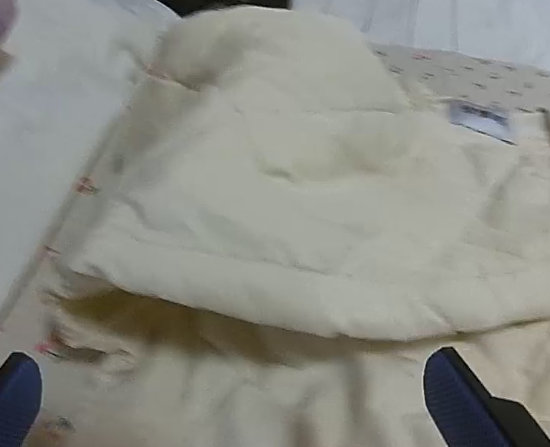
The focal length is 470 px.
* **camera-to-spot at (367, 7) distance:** 55.2 centimetres.
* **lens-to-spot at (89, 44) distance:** 34.1 centimetres.
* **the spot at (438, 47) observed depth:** 51.3 centimetres.
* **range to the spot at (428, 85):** 45.2 centimetres.
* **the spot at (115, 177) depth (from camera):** 30.7 centimetres.
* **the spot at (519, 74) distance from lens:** 48.4 centimetres.
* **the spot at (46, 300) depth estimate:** 23.3 centimetres.
